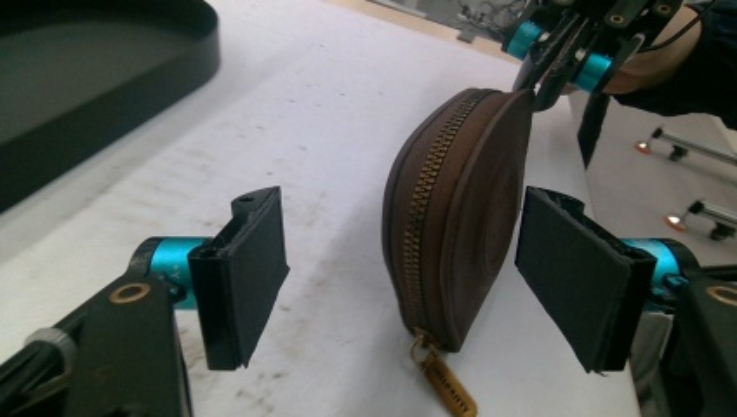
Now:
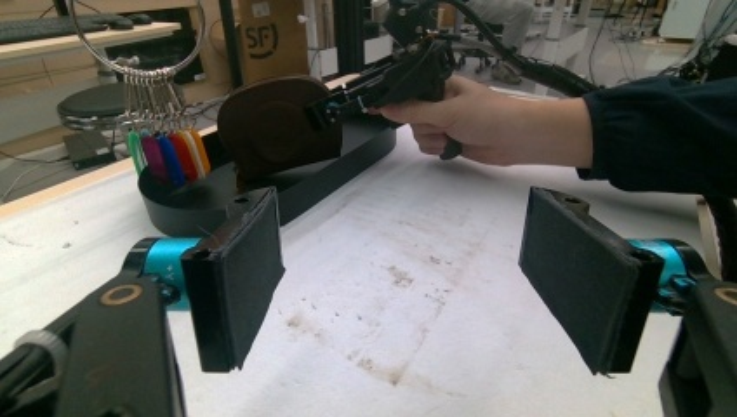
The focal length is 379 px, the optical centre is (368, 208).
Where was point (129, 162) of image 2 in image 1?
out of view
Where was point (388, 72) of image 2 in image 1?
out of view
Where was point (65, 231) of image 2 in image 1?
out of view
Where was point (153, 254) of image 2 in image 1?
on the gripper
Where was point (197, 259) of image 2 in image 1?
on the gripper
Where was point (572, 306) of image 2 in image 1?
on the gripper
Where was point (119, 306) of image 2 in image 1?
on the gripper
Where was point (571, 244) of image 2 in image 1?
on the gripper
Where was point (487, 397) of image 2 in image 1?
out of view
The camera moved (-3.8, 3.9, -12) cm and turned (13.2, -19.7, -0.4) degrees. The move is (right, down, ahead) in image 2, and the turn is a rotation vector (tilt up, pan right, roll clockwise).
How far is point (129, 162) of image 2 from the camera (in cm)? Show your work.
In image 1: out of view, so can't triangulate
Depth ≈ 45.9 cm
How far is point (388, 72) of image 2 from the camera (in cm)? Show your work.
In image 1: out of view, so can't triangulate
Depth ≈ 30.9 cm
